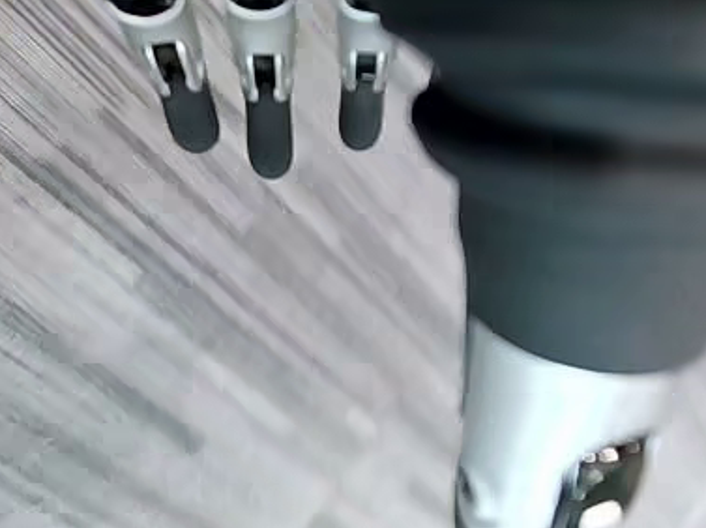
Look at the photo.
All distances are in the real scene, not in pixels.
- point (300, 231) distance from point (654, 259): 56.0 cm.
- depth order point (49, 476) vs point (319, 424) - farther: Point (319, 424).
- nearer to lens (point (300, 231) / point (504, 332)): Point (504, 332).
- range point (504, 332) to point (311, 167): 55.1 cm.
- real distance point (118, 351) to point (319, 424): 23.8 cm.
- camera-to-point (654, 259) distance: 6.5 cm.
